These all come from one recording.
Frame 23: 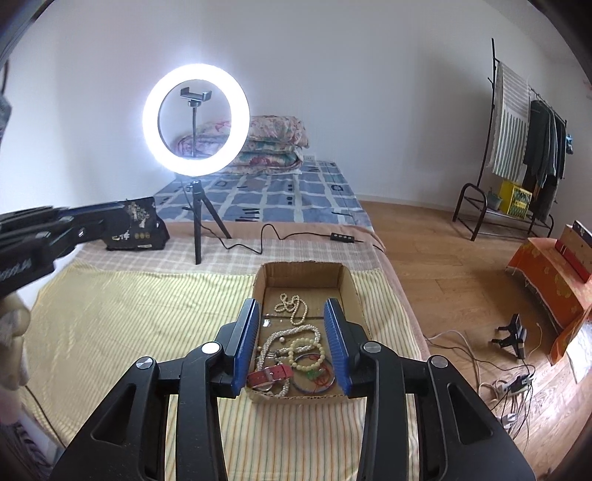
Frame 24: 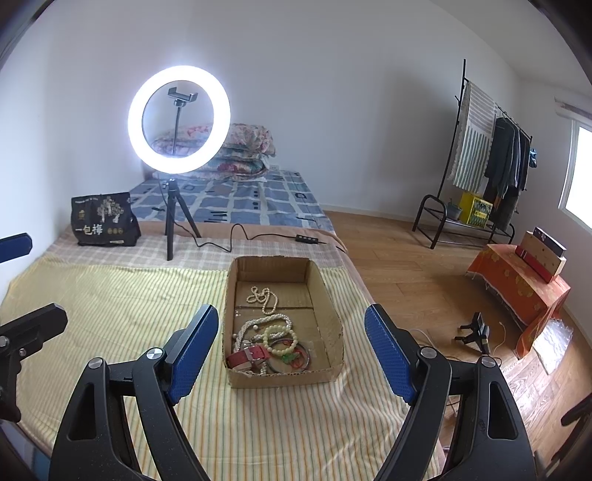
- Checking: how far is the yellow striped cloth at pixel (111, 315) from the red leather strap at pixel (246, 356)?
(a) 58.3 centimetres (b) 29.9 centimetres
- b
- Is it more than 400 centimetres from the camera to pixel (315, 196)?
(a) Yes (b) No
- b
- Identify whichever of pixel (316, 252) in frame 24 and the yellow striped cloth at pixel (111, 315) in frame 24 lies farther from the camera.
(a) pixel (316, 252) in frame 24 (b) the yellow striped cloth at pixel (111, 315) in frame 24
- a
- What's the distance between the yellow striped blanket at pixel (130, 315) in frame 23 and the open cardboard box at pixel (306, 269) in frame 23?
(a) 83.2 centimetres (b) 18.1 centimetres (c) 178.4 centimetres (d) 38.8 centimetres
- d
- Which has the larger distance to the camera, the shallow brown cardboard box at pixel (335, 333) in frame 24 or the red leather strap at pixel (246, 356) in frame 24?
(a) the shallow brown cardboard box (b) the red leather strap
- a
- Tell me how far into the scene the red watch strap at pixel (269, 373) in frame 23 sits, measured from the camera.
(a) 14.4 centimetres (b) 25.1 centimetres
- b
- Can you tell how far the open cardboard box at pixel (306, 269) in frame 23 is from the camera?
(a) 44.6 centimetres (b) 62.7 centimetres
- a
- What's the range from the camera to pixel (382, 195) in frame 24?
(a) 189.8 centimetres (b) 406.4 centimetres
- a
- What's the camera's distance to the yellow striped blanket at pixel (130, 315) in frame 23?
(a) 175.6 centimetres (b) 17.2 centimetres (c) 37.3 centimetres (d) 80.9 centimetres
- c
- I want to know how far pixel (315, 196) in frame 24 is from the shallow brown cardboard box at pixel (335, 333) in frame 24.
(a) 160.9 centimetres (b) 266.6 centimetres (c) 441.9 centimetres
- a
